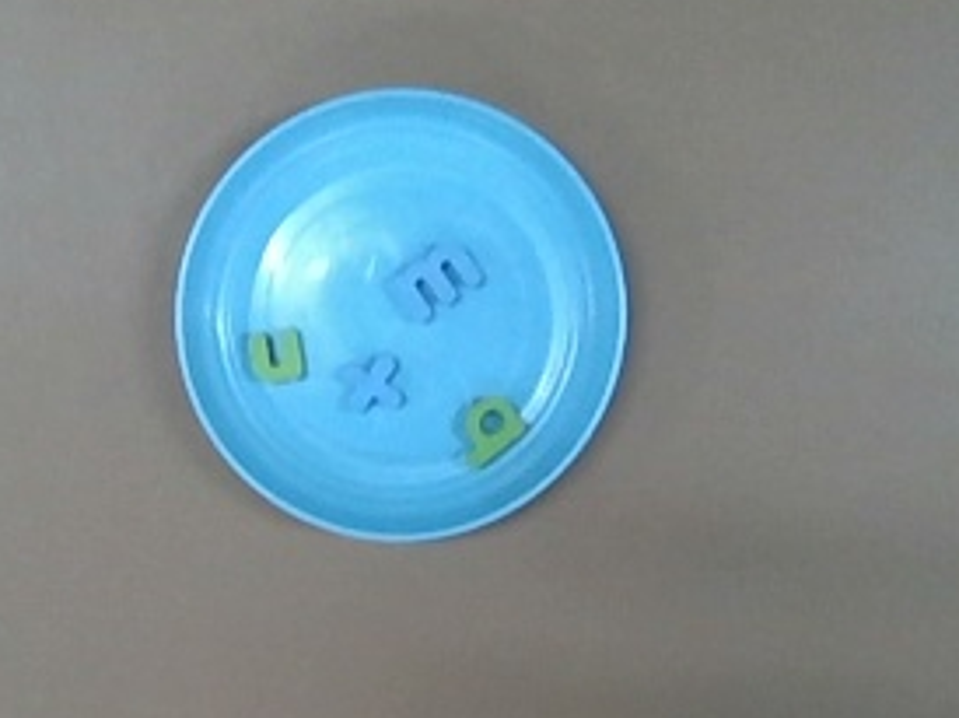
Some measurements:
Question: What's the range from the camera to the blue plate? Use a full sentence.
Answer: The distance between the lens and the blue plate is 62 cm.

Question: For a 10 cm opening, is the blue plate narrow enough?
Answer: no

